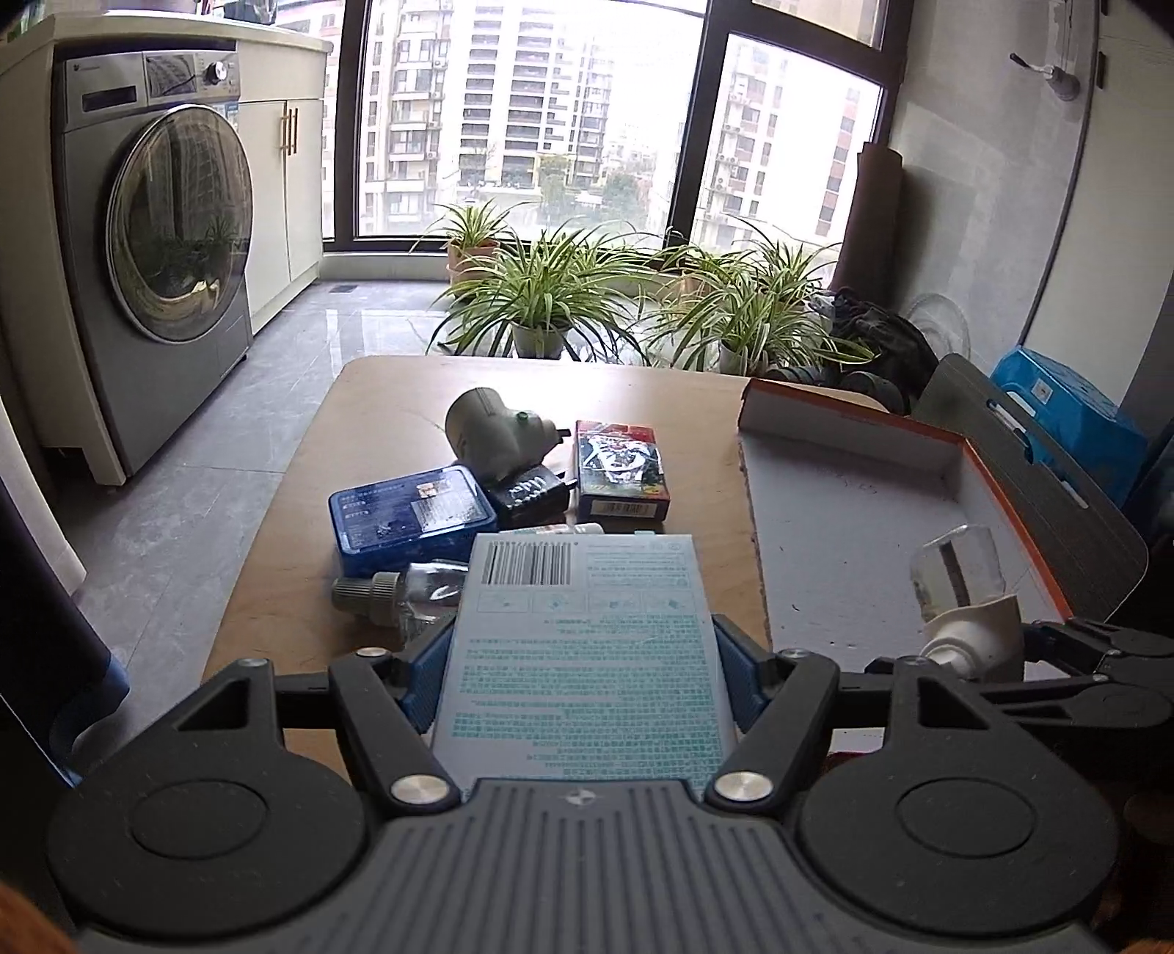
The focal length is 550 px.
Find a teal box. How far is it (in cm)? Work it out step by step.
Position in the image: (584, 646)
Edge pixels: (448, 659), (718, 653)
Size in pixels = sqrt((718 - 448)^2 + (659 - 653)^2) = 270 px
True size: about 5.9 cm
Depth = focal length * true size / size in pixels = 550 * 5.9 / 270 = 12.0 cm
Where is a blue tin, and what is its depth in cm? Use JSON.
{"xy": [412, 514], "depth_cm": 28.2}
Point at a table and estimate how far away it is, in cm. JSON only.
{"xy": [698, 441], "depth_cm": 43.5}
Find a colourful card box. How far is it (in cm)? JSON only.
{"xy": [622, 470], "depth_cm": 35.9}
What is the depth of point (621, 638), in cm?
11.9
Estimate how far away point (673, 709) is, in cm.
10.4
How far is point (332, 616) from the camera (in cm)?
26.2
